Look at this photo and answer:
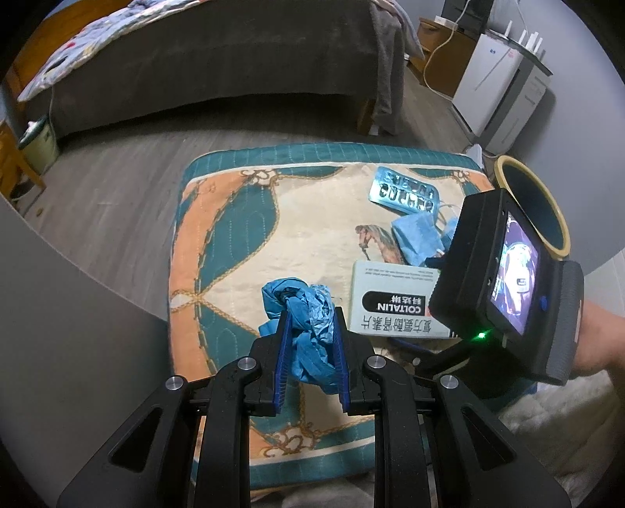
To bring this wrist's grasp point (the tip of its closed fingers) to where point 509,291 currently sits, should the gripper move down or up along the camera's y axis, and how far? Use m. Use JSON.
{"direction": "up", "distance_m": 0.018}

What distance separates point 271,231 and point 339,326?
0.606 feet

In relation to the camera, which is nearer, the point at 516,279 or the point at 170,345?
the point at 516,279

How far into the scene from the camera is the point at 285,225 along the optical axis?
27.0cm

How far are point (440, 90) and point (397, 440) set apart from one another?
1.81 meters

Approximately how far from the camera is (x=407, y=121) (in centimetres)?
85.0

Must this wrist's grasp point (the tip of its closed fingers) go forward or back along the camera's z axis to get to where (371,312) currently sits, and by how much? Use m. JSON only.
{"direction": "forward", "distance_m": 0.081}

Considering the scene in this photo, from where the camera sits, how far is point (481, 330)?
0.09 metres

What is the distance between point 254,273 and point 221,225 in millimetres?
71

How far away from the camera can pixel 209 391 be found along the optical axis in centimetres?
6.5

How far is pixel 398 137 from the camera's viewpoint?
0.77 meters

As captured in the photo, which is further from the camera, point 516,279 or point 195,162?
point 195,162

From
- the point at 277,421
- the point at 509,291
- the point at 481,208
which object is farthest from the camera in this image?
the point at 277,421

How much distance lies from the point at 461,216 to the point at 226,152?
30.5 cm

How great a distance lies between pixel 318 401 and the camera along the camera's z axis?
7.47 inches

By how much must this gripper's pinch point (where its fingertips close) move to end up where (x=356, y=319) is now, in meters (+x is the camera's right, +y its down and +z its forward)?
(0.040, 0.021, 0.080)

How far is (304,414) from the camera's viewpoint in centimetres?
18.3

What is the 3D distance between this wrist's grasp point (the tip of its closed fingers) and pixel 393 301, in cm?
11.3

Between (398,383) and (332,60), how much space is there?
2.453 ft

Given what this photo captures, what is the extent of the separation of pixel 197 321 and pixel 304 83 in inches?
27.79

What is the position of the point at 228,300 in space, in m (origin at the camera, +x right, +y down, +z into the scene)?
(-0.082, 0.042, 0.223)

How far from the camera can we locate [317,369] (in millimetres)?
102

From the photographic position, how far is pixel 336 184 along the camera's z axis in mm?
303

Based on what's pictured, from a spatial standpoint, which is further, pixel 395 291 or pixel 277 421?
pixel 395 291

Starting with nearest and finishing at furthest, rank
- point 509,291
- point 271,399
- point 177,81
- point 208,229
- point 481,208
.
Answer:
point 271,399
point 509,291
point 481,208
point 208,229
point 177,81

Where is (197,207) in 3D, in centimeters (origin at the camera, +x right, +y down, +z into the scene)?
(-13.9, -6.0, 26.2)

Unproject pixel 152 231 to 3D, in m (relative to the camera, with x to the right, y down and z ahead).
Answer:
(-0.407, -0.067, 0.509)
